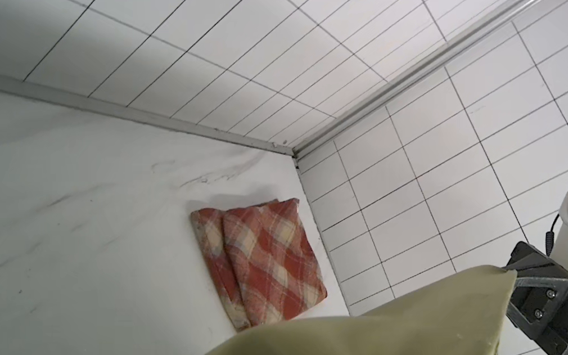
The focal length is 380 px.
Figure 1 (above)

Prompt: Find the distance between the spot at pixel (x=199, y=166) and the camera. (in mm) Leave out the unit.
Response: 752

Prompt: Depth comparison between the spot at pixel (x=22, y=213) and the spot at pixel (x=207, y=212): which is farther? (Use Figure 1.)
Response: spot at pixel (x=207, y=212)

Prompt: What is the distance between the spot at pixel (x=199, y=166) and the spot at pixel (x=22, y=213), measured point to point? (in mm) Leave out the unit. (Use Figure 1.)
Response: 299

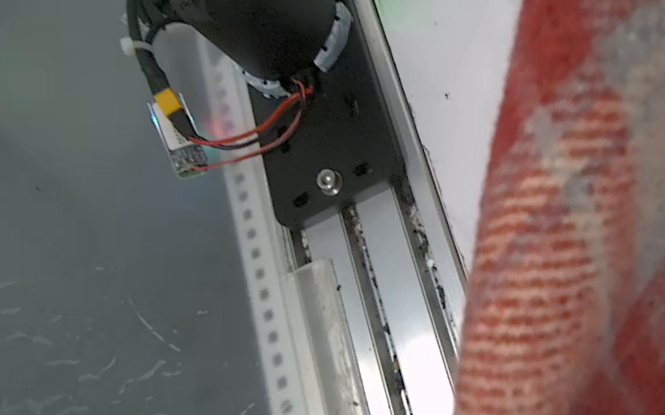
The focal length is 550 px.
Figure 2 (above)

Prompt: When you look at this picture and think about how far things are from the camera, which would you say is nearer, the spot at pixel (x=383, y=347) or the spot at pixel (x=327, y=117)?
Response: spot at pixel (x=383, y=347)

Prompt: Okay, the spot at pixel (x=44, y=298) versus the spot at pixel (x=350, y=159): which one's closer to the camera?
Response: spot at pixel (x=350, y=159)

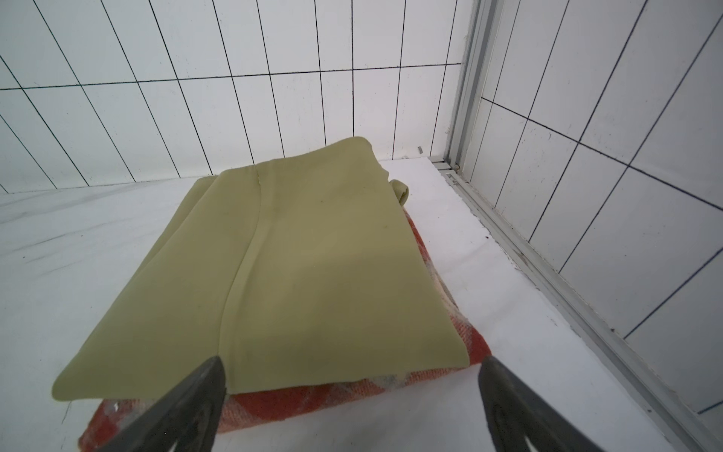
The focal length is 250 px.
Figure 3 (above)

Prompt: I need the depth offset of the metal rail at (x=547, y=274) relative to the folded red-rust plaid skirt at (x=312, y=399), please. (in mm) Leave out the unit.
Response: 152

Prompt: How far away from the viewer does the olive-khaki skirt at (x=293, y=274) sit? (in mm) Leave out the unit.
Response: 167

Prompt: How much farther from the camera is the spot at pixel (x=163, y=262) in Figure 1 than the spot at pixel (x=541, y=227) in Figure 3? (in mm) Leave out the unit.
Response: 261

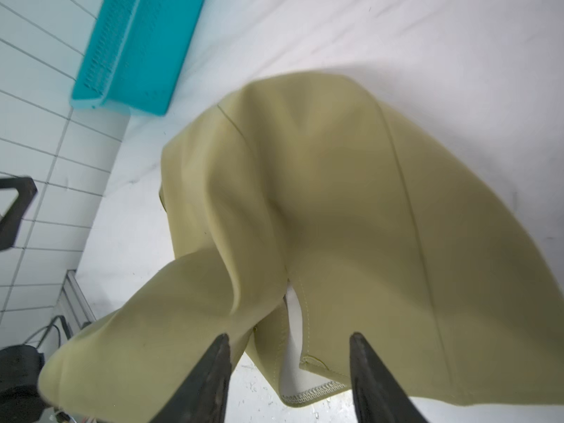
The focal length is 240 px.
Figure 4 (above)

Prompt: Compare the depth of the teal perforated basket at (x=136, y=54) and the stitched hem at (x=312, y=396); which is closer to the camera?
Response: stitched hem

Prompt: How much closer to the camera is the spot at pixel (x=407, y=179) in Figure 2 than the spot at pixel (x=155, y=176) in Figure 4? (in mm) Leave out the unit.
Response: 176

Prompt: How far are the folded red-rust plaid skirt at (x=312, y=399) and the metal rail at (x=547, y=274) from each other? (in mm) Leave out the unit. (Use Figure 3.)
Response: 306

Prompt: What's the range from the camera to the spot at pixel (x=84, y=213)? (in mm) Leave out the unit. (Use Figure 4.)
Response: 613

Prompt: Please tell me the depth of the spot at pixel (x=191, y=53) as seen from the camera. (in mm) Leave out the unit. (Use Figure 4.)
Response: 465

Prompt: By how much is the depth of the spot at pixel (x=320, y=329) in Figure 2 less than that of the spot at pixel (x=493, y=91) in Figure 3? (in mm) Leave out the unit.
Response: 115

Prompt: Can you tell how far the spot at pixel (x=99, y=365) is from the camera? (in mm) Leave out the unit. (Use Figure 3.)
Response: 146

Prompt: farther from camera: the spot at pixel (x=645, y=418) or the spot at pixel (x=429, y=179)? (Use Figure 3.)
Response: spot at pixel (x=429, y=179)

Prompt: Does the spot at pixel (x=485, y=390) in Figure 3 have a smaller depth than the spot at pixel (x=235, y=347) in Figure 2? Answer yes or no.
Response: Yes.

